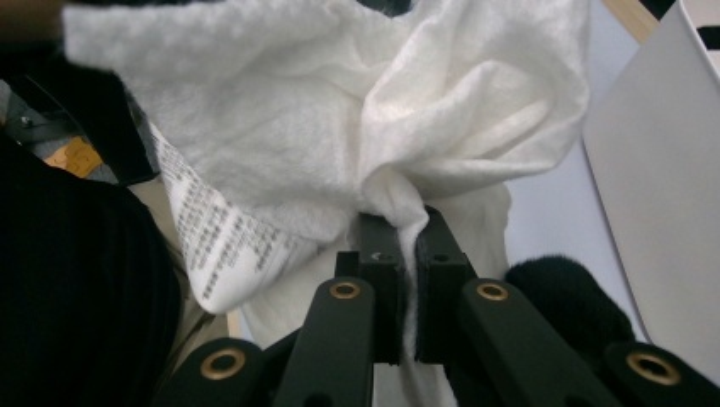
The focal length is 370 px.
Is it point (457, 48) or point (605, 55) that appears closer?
point (457, 48)

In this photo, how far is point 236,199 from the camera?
0.10 metres

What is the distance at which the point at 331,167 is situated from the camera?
0.305 ft

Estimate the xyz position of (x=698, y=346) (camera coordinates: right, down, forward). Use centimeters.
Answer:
(22.5, 9.5, 24.4)

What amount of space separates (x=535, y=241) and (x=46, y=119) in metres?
1.51

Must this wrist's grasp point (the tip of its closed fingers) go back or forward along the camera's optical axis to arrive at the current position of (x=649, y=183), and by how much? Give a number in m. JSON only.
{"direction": "forward", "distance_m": 0.166}

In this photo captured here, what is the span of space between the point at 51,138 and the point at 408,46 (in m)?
1.49

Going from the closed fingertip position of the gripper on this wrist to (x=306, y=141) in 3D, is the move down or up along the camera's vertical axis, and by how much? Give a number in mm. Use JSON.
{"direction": "up", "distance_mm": 22}

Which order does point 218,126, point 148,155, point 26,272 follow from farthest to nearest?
point 148,155, point 26,272, point 218,126

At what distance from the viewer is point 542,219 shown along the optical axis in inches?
13.27

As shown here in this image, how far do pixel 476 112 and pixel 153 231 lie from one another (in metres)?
0.42

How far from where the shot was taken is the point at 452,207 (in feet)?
0.36

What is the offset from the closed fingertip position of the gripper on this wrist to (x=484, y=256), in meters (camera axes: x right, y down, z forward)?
(0.031, 0.010, 0.004)

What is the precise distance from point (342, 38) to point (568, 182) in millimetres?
337

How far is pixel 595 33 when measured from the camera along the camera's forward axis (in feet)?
1.49

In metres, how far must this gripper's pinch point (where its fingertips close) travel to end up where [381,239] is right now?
0.03

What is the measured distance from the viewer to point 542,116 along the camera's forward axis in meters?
0.09

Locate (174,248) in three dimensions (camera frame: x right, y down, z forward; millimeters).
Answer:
(-217, 53, 430)

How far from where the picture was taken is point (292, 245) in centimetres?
11.1

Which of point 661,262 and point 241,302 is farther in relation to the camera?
point 661,262

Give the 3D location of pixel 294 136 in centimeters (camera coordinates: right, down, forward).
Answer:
(-1.6, -1.7, 9.1)

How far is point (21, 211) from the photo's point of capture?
1.019 feet

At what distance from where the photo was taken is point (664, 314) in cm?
26.8

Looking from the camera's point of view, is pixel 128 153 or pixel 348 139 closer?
pixel 348 139

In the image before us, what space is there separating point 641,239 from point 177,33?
1.122ft

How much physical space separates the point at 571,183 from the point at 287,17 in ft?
1.16

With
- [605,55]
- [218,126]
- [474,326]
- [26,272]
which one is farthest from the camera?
[605,55]
